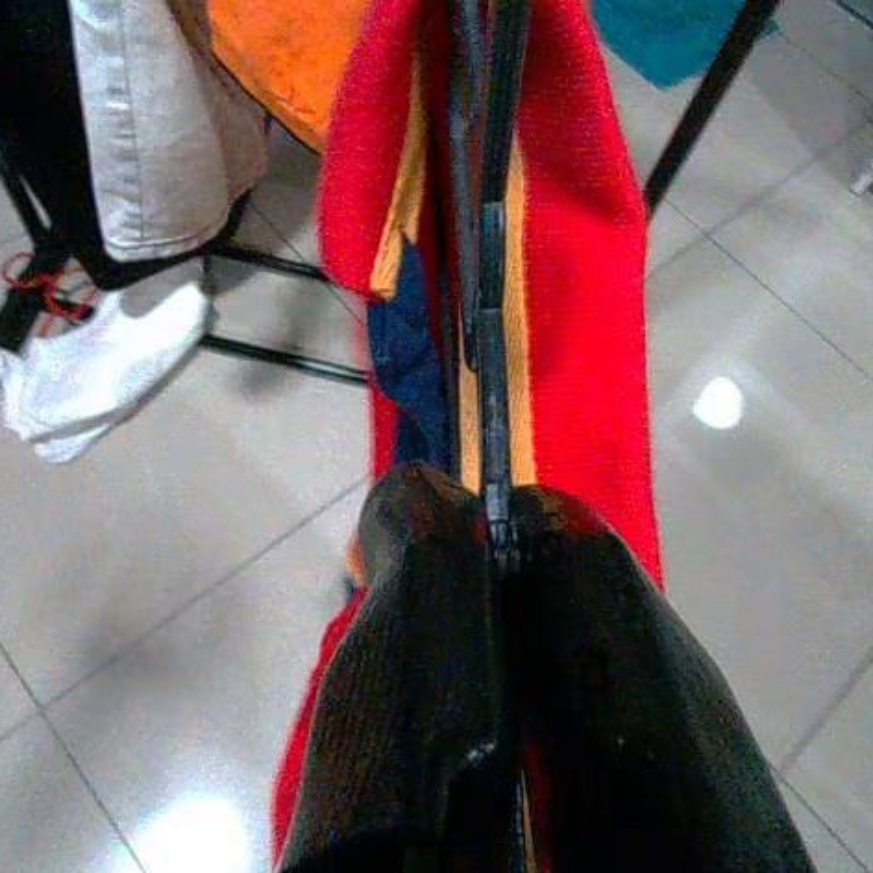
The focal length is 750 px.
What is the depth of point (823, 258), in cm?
107.0
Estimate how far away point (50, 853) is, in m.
0.646
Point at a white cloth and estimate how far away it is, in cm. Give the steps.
Position in the image: (84, 370)
Edges: (4, 418), (209, 316)
Span in pixels = sqrt((209 - 4)^2 + (418 - 316)^2) = 229 px
Real span ≈ 24.5 cm
Depth = focal length * real span / span in pixels = 750 * 24.5 / 229 = 80.2 cm
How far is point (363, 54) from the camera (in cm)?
11.8
